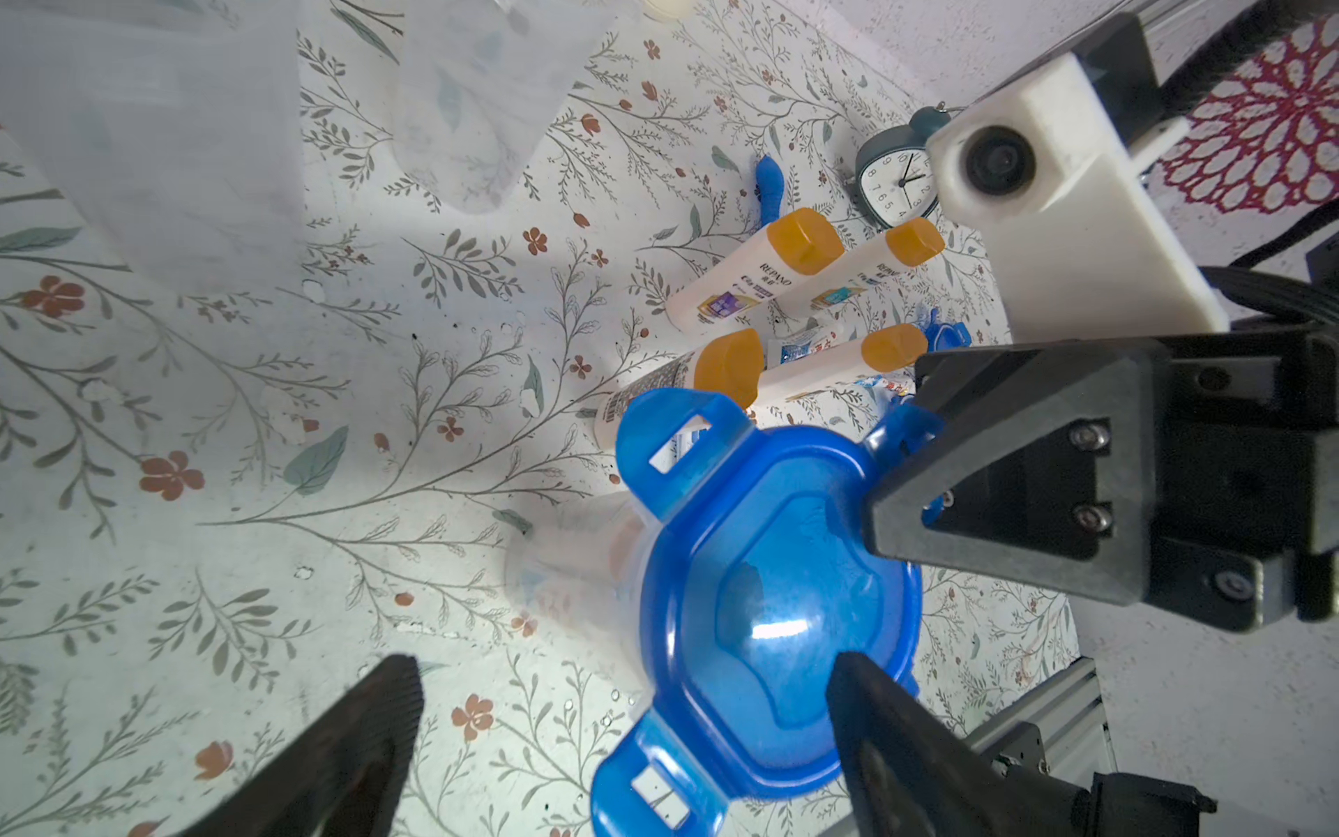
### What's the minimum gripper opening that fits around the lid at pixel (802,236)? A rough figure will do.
Somewhere near 3 centimeters.

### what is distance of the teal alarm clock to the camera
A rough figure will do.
Estimated at 47 centimeters.

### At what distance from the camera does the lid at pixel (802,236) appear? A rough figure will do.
Depth: 25 centimeters.

